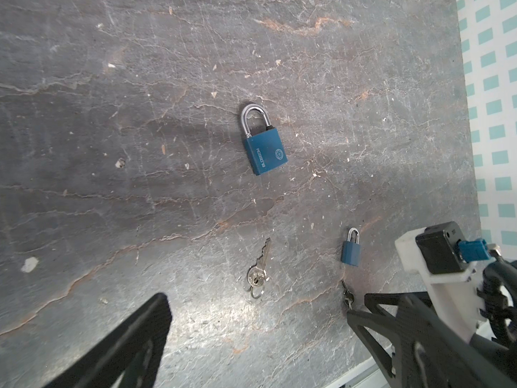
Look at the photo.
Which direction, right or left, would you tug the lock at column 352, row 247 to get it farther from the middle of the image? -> Right.
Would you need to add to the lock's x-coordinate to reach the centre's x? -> No.
